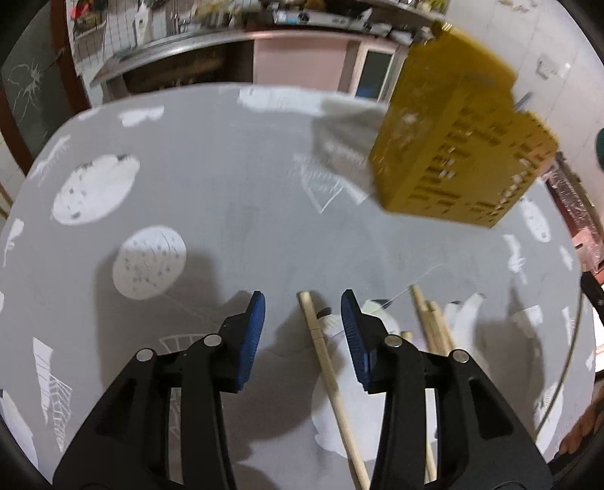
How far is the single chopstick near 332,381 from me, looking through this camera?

117mm.

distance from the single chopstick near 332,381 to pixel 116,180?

247mm.

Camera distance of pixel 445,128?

115mm.

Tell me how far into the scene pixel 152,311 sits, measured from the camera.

122mm.

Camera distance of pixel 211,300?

133mm.

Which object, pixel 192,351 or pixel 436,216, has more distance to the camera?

Pixel 436,216.

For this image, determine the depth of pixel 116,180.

168mm.

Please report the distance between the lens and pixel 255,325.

98mm.

